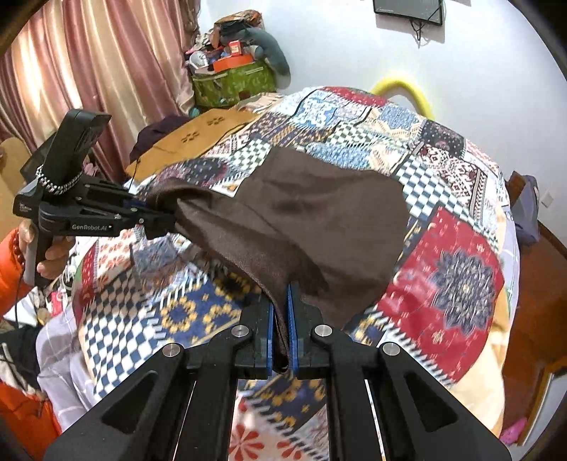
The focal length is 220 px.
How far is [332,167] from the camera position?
32.7 centimetres

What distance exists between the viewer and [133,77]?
1043 mm

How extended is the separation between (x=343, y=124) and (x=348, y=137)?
0.154 ft

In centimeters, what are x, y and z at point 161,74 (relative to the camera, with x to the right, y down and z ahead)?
(-90.5, -126.4, 119.5)

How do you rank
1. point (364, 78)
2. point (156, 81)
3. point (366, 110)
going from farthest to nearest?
point (156, 81)
point (364, 78)
point (366, 110)

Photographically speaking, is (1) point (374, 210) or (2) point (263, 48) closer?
(1) point (374, 210)

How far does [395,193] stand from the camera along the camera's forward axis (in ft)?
0.929

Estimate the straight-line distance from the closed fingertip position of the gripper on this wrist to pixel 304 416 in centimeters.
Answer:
13.0

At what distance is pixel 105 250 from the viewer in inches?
13.16

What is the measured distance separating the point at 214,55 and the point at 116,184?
69.81 inches

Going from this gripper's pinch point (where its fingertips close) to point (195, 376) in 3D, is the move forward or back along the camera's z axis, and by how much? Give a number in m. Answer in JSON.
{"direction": "back", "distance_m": 0.066}

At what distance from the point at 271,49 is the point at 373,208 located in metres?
1.598

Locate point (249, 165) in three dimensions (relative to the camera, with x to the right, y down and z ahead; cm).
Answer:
(-6.0, -15.4, 46.2)

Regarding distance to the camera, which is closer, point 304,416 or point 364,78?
point 304,416

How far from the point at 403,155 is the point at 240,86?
1.403m

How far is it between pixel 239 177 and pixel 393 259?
12.83 inches

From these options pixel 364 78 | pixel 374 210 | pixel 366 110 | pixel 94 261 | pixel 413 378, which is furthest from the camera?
pixel 364 78

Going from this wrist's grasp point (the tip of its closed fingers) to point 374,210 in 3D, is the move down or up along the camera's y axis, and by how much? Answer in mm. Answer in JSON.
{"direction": "up", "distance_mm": 69}

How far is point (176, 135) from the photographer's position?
0.796 metres

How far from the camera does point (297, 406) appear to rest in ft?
0.499

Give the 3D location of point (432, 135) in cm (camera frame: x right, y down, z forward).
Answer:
(43.7, -28.0, 45.2)

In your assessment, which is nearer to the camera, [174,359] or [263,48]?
[174,359]

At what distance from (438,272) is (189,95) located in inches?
80.01

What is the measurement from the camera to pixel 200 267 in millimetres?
257

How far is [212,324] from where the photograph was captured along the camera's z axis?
200 mm

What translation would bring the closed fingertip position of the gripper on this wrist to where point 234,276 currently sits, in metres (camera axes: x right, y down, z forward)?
(-0.050, 0.012, 0.120)

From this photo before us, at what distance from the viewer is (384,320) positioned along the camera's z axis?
0.211 m
